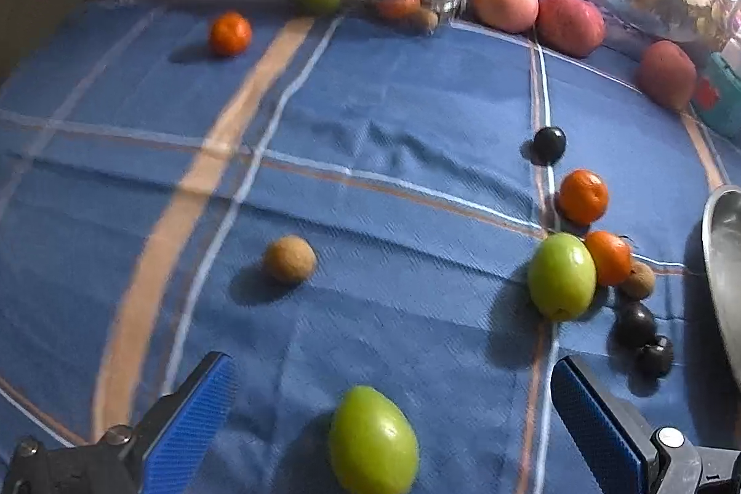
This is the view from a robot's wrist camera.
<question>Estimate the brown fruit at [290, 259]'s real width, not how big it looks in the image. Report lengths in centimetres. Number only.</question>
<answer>2.5</answer>
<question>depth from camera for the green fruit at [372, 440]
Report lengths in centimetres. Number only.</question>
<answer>13.6</answer>
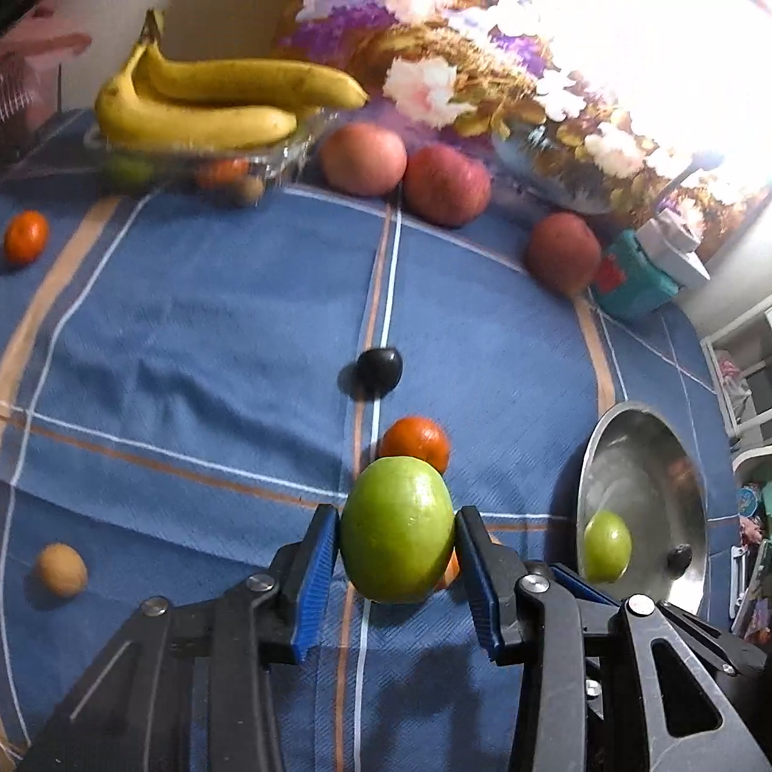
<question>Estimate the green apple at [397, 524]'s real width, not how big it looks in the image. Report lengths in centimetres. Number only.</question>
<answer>3.7</answer>
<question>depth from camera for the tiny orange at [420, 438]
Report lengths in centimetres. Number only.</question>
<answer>17.6</answer>
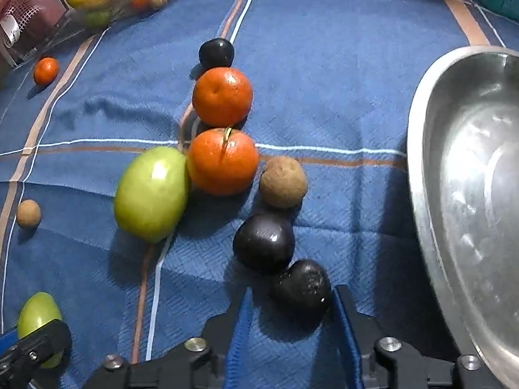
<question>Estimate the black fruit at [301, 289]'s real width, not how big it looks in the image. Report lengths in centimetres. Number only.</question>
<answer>2.4</answer>
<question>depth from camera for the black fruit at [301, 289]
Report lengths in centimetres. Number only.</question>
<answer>11.3</answer>
